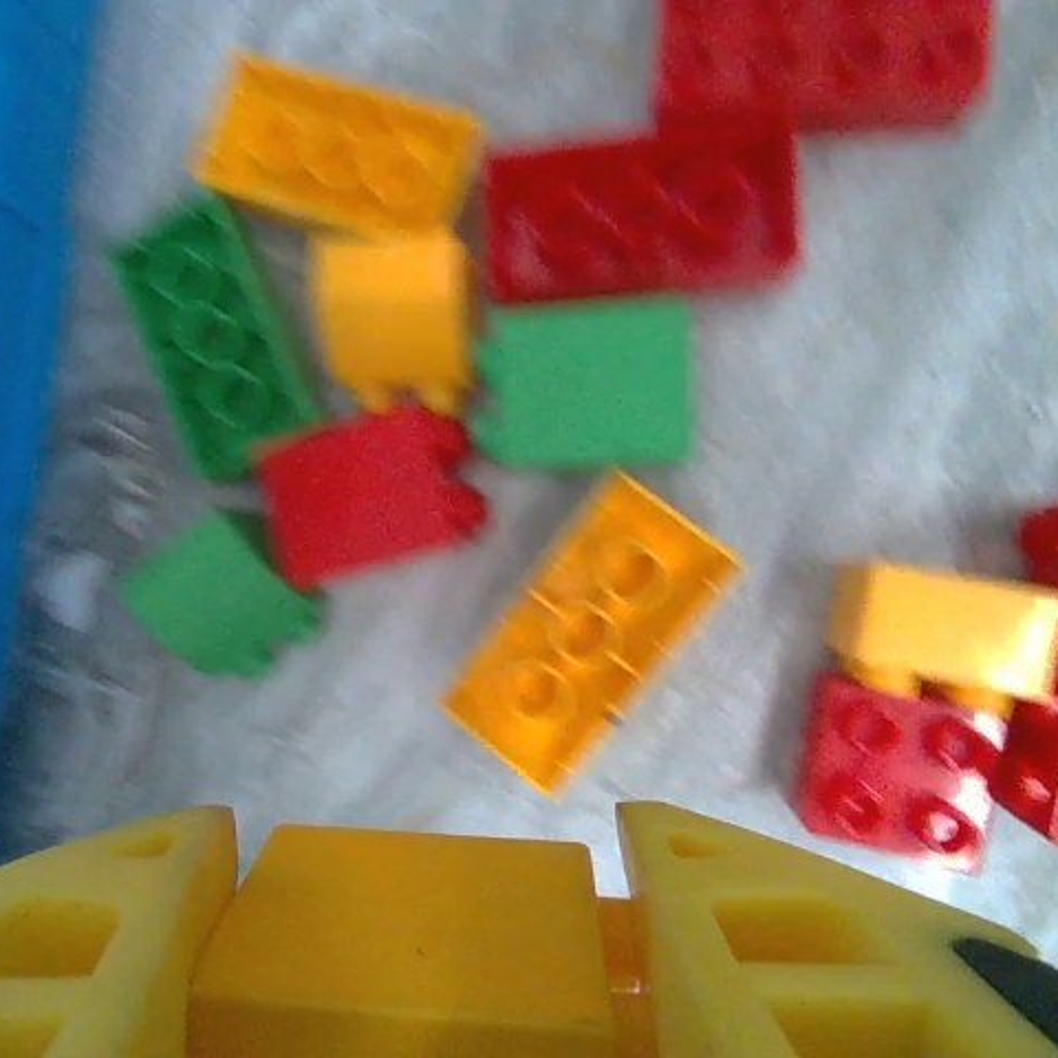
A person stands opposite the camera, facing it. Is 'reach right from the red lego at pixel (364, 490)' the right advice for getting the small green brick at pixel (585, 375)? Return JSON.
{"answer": "no"}
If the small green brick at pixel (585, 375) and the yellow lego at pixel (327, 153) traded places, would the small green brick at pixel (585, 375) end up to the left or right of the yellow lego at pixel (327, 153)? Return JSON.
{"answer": "left"}
